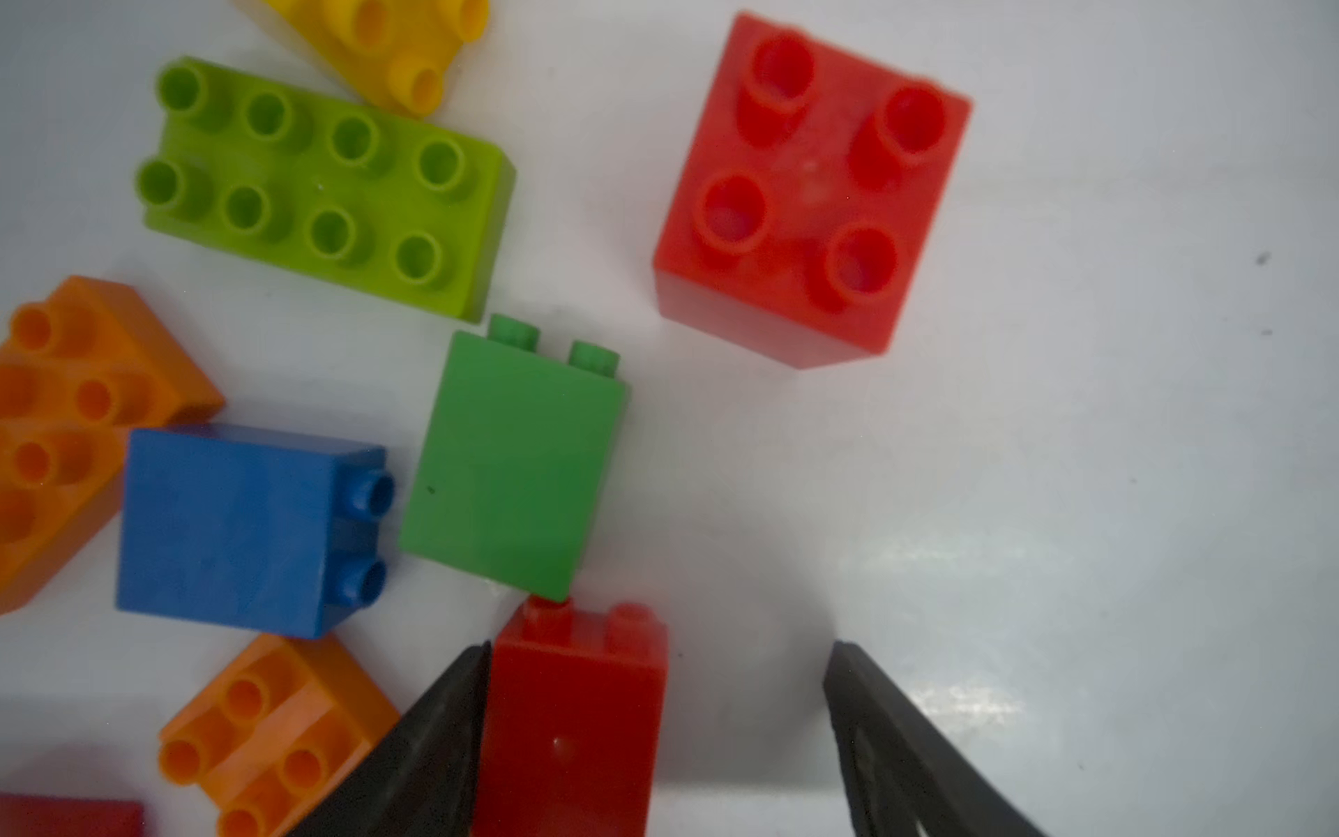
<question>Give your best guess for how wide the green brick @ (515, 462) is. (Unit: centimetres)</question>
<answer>approximately 3.1 cm</answer>
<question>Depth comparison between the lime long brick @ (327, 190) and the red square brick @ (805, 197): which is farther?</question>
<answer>the lime long brick</answer>
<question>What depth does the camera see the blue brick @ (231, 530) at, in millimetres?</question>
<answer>approximately 82 mm</answer>
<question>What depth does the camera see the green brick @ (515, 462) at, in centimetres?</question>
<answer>approximately 8.2 cm</answer>
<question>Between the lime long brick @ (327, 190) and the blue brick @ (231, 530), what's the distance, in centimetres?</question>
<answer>approximately 6.0 cm</answer>
